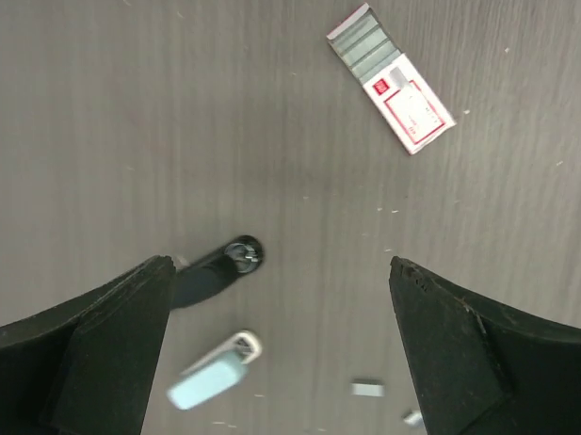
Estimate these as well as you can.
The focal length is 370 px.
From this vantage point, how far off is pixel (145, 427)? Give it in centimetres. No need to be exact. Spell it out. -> forty-four centimetres
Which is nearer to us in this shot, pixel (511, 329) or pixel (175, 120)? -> pixel (511, 329)
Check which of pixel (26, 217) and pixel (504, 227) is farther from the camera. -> pixel (26, 217)
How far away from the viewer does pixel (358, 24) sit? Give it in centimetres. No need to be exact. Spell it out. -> twenty-nine centimetres
